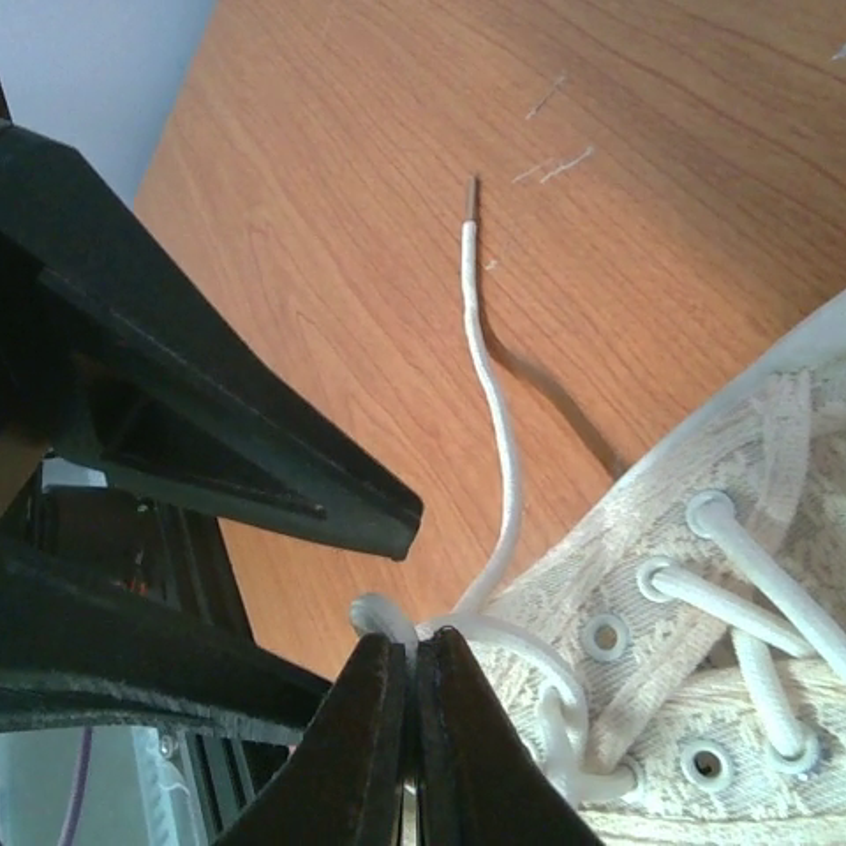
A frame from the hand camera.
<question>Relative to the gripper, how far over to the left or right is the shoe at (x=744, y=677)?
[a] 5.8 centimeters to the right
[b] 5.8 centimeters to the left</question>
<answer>a</answer>
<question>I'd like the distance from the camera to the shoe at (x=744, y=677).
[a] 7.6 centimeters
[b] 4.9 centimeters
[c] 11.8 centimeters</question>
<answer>c</answer>
